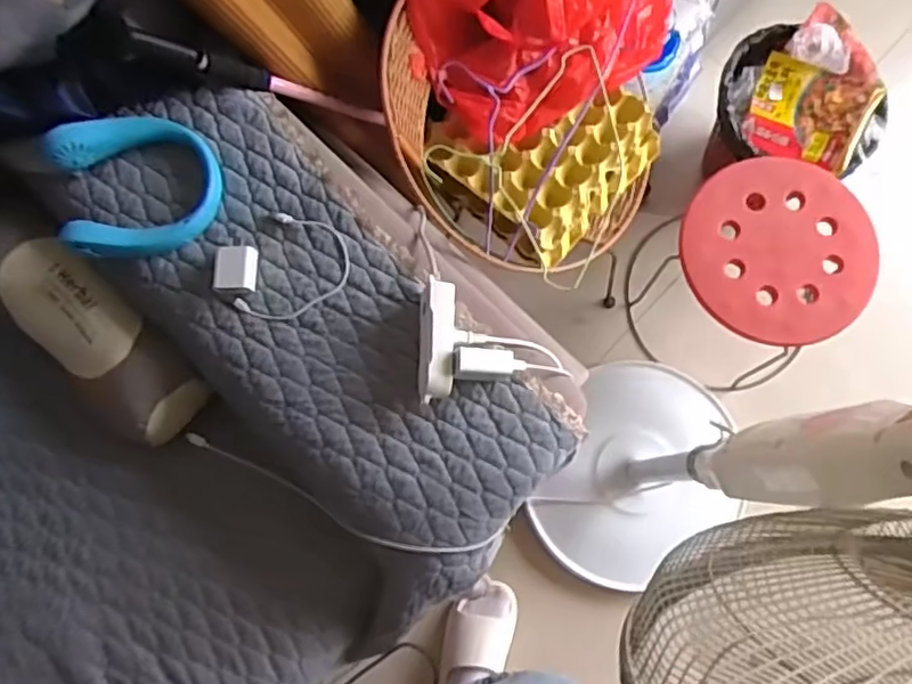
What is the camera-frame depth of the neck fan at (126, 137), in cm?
83.8
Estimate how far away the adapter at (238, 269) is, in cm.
84.4
